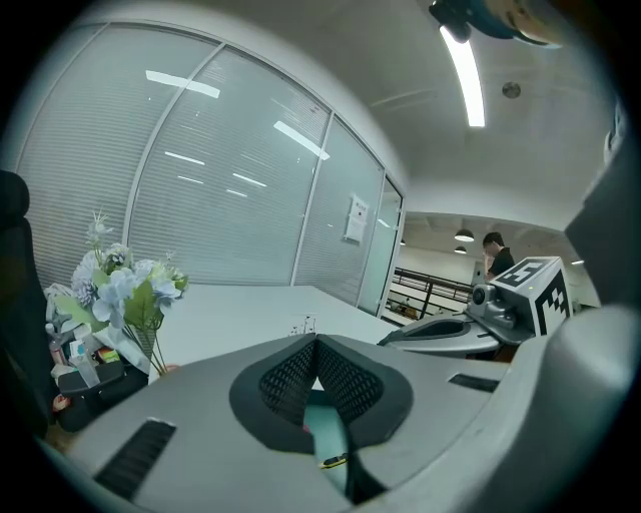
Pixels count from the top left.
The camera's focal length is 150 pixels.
Q1. Need the closer of the spot at pixel (x=389, y=287) and the spot at pixel (x=315, y=192) to the camera.
A1. The spot at pixel (x=315, y=192)

Q2. From the camera's point of view, how much farther is the spot at pixel (x=332, y=153) than the spot at pixel (x=357, y=366)? No need to be exact.
A2. 4 feet

Q3. Tell me the distance from the viewpoint to the spot at pixel (x=271, y=239). No need to be exact.
A3. 3 feet

Q4. What's the camera's distance to the spot at pixel (x=346, y=258)? No need to be exact.
A4. 5 feet

Q5. How far is the spot at pixel (x=411, y=203) from me, looking through this camera? No need to be exact.
A5. 8 feet

Q6. If you stretched a string from the spot at pixel (x=346, y=258) straight to the spot at pixel (x=357, y=366), how long would it be? No need to be exact.
A6. 5 feet

